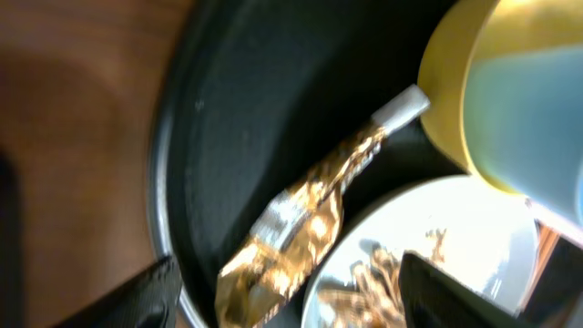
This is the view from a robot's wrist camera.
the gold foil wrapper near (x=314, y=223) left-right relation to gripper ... right
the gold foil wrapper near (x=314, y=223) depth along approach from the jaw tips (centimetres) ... 5
